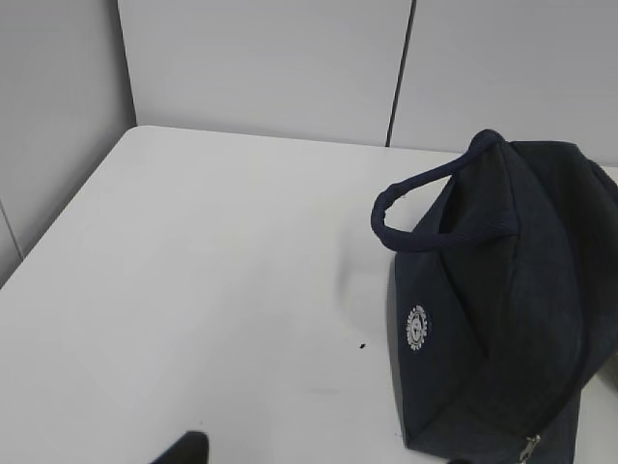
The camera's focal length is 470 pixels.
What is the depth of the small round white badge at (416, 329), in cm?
38.6
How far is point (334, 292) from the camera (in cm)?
53.1
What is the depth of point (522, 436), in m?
0.33
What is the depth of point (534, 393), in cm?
30.2
